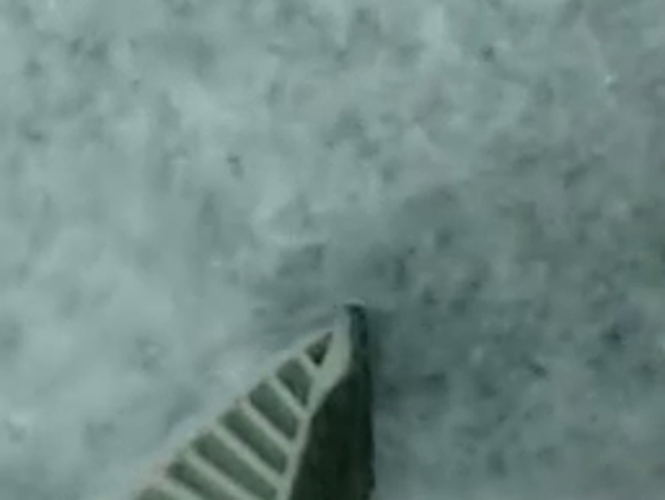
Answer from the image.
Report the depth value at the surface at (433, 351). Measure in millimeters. The depth is 116 millimeters.
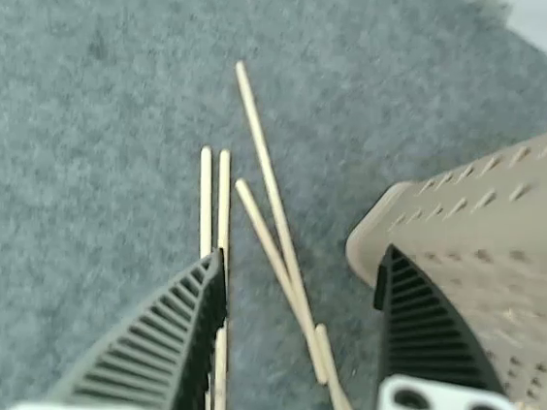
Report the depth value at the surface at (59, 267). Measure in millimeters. The depth is 224 millimeters.
